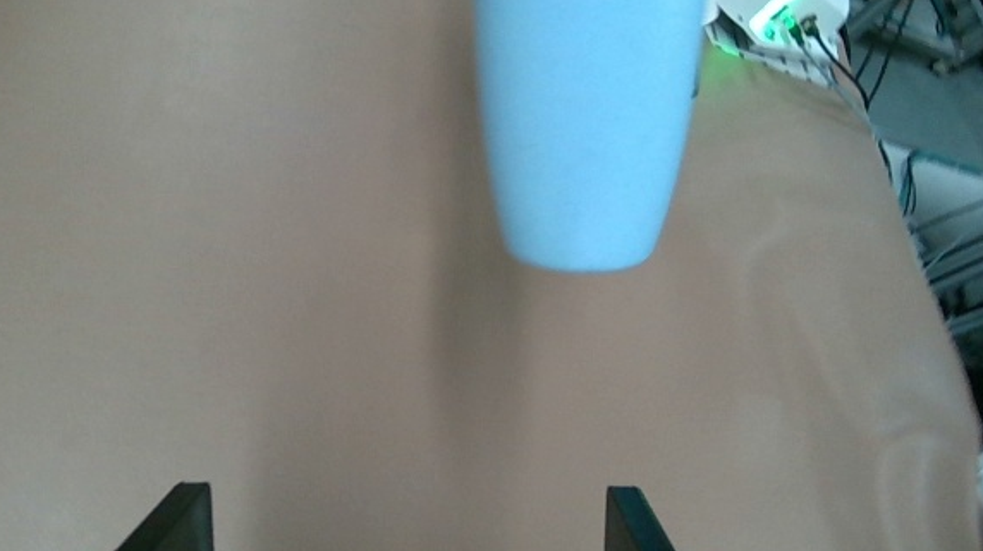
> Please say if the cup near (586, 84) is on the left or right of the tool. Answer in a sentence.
Relative to my fingers, the cup near (586, 84) is on my right.
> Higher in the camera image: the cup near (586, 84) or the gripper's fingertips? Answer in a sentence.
In the camera image, the cup near (586, 84) appears higher than the gripper's fingertips.
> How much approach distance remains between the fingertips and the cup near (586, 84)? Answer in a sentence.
The fingertips would draw level with the cup near (586, 84) after a forward move of 10.3 cm.
